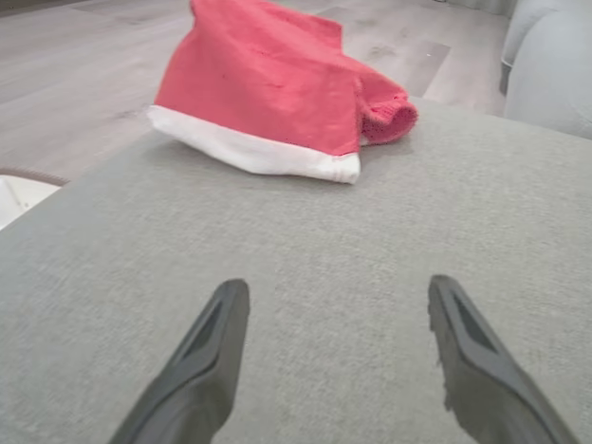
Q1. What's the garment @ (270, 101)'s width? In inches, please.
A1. About 6.9 in

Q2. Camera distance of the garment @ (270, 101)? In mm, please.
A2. About 304 mm

